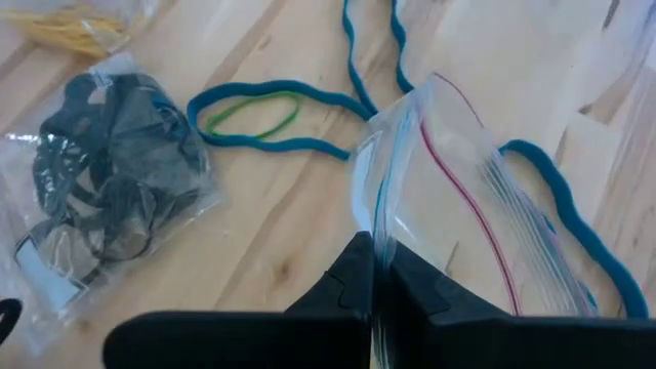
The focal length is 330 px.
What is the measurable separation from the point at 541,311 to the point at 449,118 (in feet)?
0.52

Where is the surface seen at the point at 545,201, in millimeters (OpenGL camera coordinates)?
(166, -11, -254)

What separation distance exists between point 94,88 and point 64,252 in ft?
0.36

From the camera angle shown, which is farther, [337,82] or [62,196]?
[337,82]

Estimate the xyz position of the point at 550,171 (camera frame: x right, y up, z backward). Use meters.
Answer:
(0.171, 0.012, -0.255)

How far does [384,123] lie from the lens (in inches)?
10.51

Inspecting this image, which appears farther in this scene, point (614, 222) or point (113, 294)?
point (614, 222)

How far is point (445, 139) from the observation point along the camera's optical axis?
267 mm

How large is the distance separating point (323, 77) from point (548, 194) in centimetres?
20.3

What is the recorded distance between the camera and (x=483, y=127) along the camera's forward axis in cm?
27.0

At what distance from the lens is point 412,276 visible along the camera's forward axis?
2.79 inches

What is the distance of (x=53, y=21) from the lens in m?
0.26

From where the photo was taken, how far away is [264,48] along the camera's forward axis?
0.942 feet

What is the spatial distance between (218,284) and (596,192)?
0.967 ft

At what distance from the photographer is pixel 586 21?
0.996 feet

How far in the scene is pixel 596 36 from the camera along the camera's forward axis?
29.9 cm
